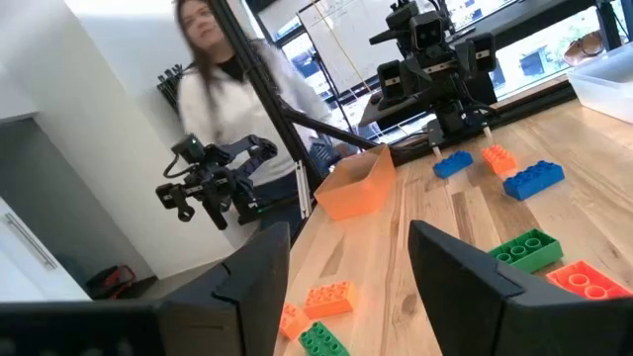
Seen from the camera, in which direction would pushing the orange block at (x=330, y=301) sideways first bring it nearer to the green block at (x=532, y=251): right or left? right
Suppose the camera faces due south. Is the orange block at (x=330, y=301) on the west or east side of the green block at (x=532, y=251)? east
